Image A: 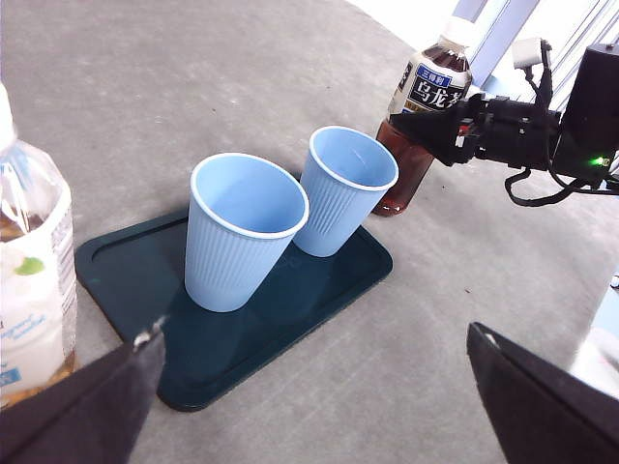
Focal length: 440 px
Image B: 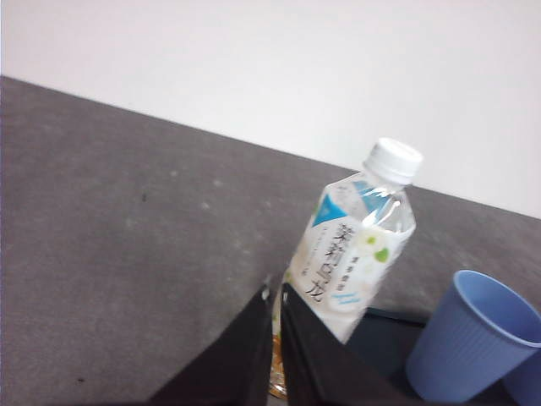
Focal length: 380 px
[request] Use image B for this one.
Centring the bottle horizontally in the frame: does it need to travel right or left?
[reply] left
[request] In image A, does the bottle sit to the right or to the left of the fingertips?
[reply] right
